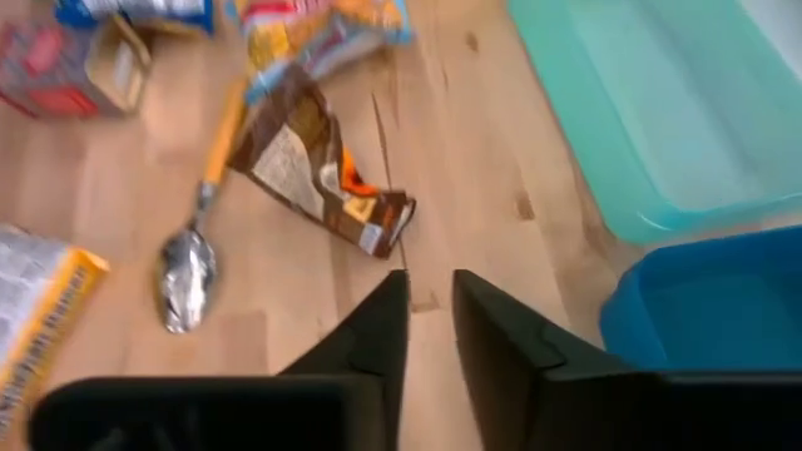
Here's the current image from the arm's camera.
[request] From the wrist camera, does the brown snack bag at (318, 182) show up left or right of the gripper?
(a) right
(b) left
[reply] b
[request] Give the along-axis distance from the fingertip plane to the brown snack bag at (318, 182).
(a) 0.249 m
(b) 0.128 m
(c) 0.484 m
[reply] b
